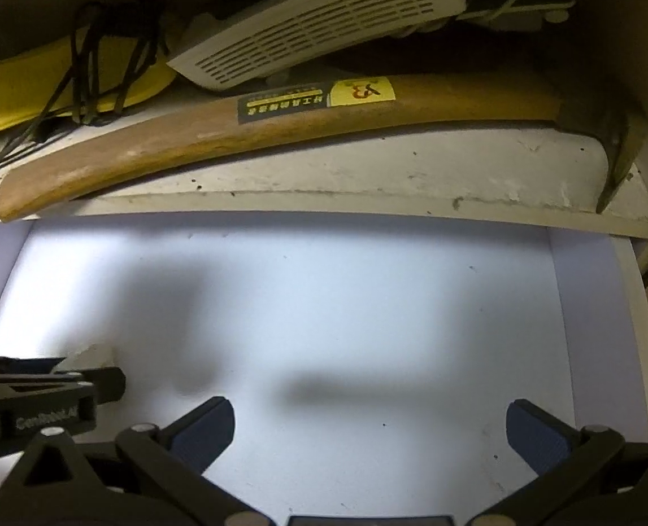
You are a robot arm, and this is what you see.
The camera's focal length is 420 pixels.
Is the gap between the camera and the spot at column 69, row 410 smaller than 8 inches?
(1) No
(2) Yes
-> 2
What's the z-distance of the spot at column 401, row 242 from the camera?
(1) 14 inches
(2) 10 inches
-> 2
What's the camera's distance to the spot at column 414, row 126?
(1) 4 inches
(2) 7 inches
-> 2
how about the spot at column 224, row 445, is it farther than 7.5 inches from the camera
(1) No
(2) Yes
-> 1
What depth would a depth sensor at the camera report for the spot at column 533, row 47?
(1) 12 inches
(2) 7 inches
(3) 30 inches
(4) 19 inches
-> 2
How far from the camera would you say the spot at column 342, row 138 is?
(1) 7 inches
(2) 15 inches
-> 1
